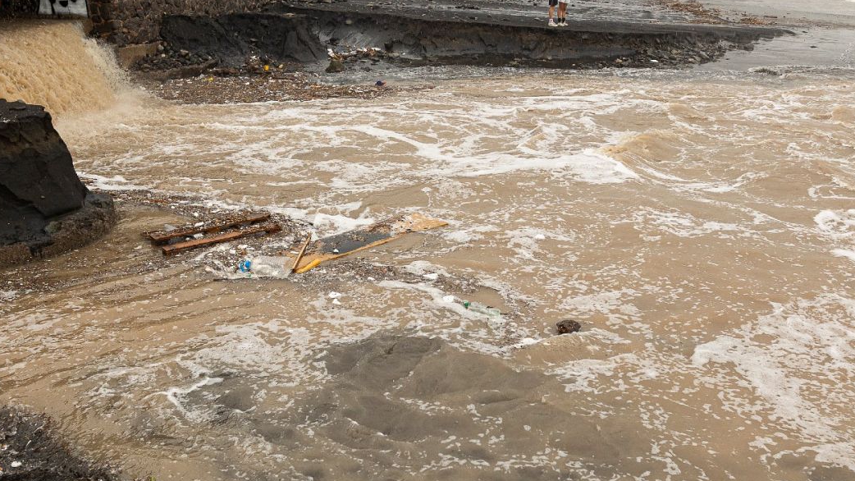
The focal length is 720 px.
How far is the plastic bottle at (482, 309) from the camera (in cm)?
521.9
